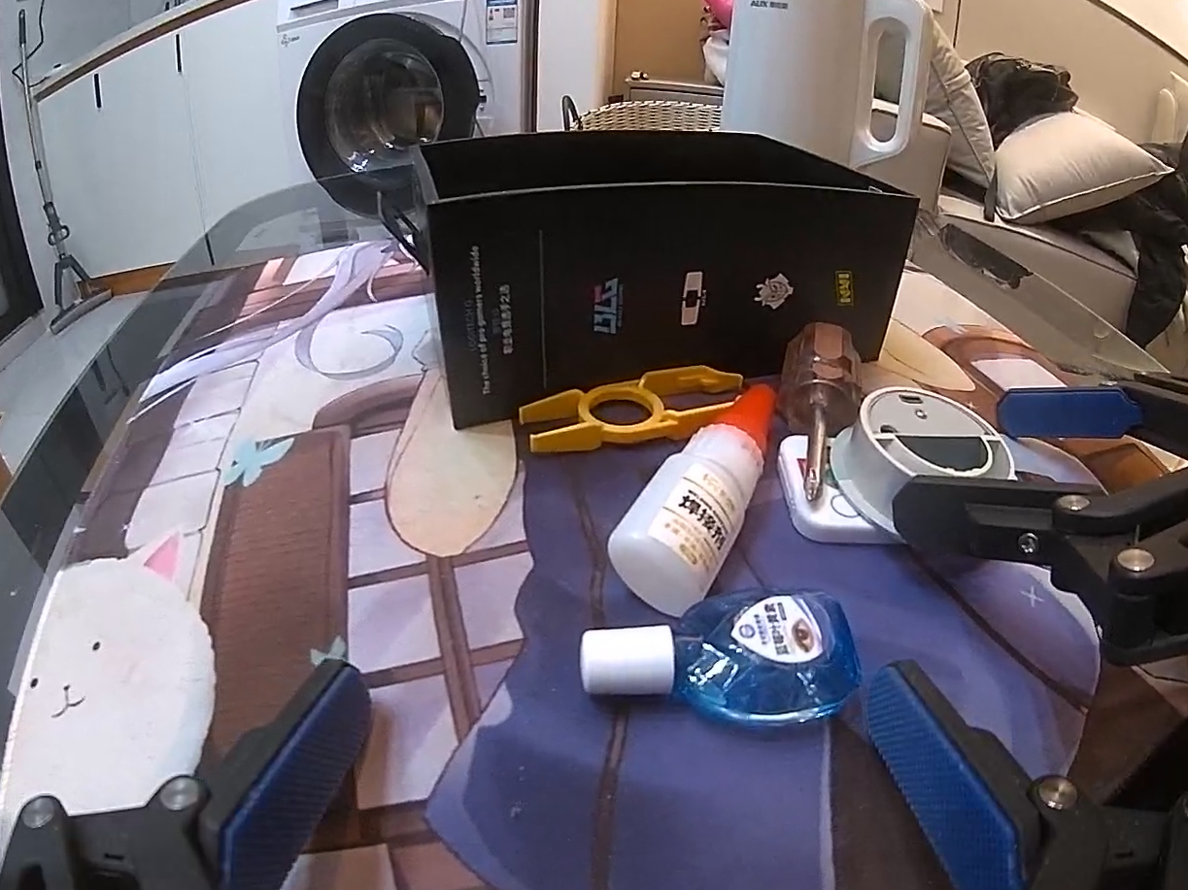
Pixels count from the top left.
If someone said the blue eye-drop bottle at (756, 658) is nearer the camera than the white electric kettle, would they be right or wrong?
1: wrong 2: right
2

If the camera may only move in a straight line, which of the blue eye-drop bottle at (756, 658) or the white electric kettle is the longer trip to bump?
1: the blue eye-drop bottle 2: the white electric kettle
2

